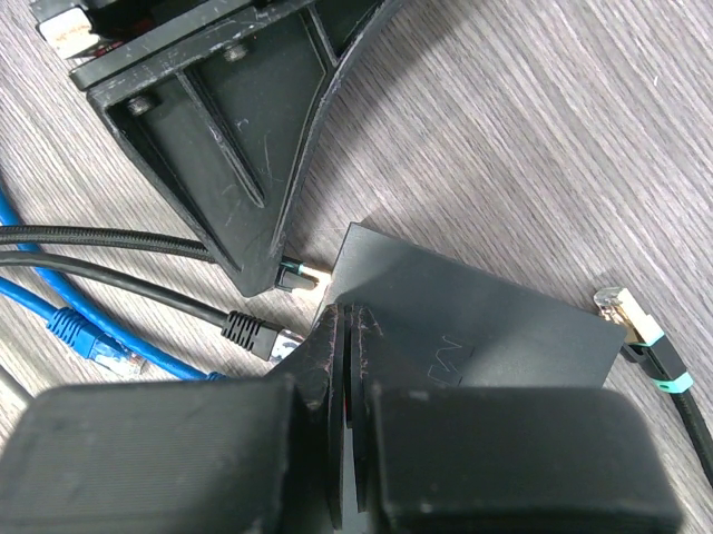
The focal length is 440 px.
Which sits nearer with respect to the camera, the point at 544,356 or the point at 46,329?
the point at 544,356

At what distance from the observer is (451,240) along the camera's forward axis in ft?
0.56

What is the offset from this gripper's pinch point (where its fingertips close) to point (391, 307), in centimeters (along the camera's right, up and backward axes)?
(1.4, 0.4, 0.0)

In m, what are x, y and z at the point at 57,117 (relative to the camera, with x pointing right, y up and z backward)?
(-0.130, 0.064, -0.186)

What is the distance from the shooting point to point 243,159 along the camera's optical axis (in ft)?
0.43

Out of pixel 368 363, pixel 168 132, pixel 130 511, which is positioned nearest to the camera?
pixel 130 511

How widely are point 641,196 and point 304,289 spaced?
131 mm

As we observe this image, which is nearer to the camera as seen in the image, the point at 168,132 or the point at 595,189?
the point at 168,132

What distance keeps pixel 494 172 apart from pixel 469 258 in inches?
1.34

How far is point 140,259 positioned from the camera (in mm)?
187

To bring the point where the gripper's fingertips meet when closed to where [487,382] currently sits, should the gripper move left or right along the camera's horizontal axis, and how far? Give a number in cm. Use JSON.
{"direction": "right", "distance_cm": 4.6}

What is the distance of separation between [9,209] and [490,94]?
0.21 metres

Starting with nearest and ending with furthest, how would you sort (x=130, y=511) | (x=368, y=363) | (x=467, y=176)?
(x=130, y=511)
(x=368, y=363)
(x=467, y=176)

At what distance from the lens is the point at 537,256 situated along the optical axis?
167 millimetres

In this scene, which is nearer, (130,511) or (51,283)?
(130,511)

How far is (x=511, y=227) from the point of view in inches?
6.57

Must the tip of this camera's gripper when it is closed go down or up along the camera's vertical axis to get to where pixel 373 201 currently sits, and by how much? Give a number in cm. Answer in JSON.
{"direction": "up", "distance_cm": 4.4}

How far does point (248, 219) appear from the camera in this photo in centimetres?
14.3

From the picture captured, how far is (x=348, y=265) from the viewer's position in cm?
15.1

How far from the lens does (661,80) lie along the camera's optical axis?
15.6 cm

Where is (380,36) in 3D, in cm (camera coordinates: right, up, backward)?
(0.9, 8.9, -16.7)

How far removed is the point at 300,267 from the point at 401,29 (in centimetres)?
9.9

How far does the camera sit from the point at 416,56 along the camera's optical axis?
6.52 inches

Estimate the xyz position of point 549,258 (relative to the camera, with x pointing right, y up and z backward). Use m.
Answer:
(0.073, 0.003, -0.166)

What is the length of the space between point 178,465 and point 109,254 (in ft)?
0.61

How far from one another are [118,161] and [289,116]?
98 mm

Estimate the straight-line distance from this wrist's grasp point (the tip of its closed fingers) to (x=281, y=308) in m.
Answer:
0.04
